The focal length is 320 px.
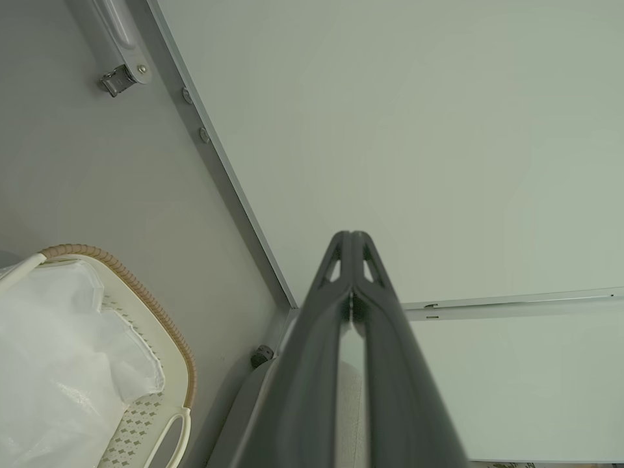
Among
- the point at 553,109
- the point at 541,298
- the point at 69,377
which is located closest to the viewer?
the point at 69,377

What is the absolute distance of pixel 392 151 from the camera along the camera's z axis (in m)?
0.647

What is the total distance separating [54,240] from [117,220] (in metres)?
0.105

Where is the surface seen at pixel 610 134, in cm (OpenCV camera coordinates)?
(54.4, -18.1, 51.0)

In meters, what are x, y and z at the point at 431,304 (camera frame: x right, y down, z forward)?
(0.335, 0.198, 0.866)

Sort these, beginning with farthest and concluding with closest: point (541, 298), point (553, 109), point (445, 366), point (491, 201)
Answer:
point (445, 366), point (541, 298), point (491, 201), point (553, 109)

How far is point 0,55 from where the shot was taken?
42.8 cm

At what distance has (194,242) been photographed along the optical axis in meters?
0.730

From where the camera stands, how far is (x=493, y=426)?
3.706ft

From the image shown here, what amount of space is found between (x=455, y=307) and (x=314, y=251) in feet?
1.410

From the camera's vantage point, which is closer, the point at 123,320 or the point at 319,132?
the point at 123,320

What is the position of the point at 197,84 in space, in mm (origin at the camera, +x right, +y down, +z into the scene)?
(-237, -311, 666)

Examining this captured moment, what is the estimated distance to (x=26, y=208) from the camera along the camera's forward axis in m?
0.447

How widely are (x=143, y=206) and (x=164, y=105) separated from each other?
235 millimetres

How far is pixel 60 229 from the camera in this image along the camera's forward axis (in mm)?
483

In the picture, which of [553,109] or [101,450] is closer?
[101,450]

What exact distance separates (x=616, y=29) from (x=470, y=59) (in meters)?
0.224

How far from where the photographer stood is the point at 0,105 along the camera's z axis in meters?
0.425

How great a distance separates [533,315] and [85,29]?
45.86 inches

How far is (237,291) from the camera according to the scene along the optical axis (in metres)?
0.854

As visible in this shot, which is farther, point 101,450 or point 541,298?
point 541,298

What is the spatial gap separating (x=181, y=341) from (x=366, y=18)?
0.603 meters

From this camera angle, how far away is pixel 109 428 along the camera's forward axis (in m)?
0.462
